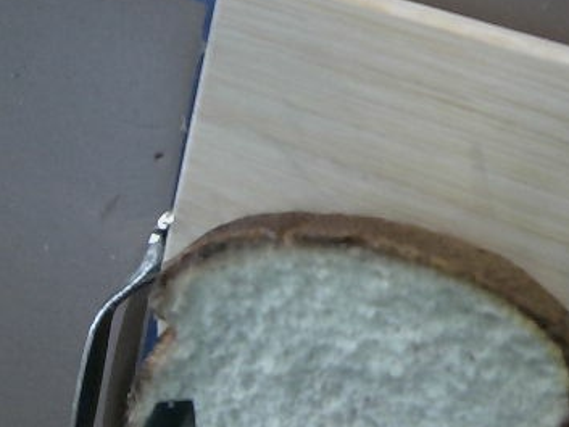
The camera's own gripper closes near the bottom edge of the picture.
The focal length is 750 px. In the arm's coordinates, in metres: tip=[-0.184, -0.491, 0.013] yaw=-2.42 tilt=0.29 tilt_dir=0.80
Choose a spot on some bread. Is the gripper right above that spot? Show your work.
Bread: pixel (376, 402)
Spot straight below the gripper: (418, 415)
Error right in the image ≈ -0.007 m
Error up in the image ≈ 0.007 m
Image right, in the arm's axes = (cos(yaw), sin(yaw)) = (cos(-2.42), sin(-2.42)) = (-0.751, -0.661)
Image up, in the arm's axes = (-sin(yaw), cos(yaw)) = (0.661, -0.751)
Move = error right × image right + error up × image up = -0.007 × (-0.751, -0.661) + 0.007 × (0.661, -0.751) = (0.010, -0.001) m
New position = tip + move = (-0.184, -0.491) + (0.010, -0.001) = (-0.174, -0.492) m
Distance to move = √(0.010² + (-0.001)²) = 0.010 m
Lined up (within 0.02 m)? 0.010 < 0.02, so yes
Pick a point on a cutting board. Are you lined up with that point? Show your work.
Cutting board: pixel (489, 128)
Spot straight below the gripper: (418, 415)
Error right in the image ≈ 0.015 m
Error up in the image ≈ 0.063 m
Image right, in the arm's axes = (cos(yaw), sin(yaw)) = (cos(-2.42), sin(-2.42)) = (-0.751, -0.661)
Image up, in the arm's axes = (-sin(yaw), cos(yaw)) = (0.661, -0.751)
Move = error right × image right + error up × image up = 0.015 × (-0.751, -0.661) + 0.063 × (0.661, -0.751) = (0.030, -0.057) m
New position = tip + move = (-0.184, -0.491) + (0.030, -0.057) = (-0.154, -0.548) m
Distance to move = √(0.030² + (-0.057)²) = 0.064 m
Lined up (within 0.02 m)? 0.064 ≥ 0.02, so no
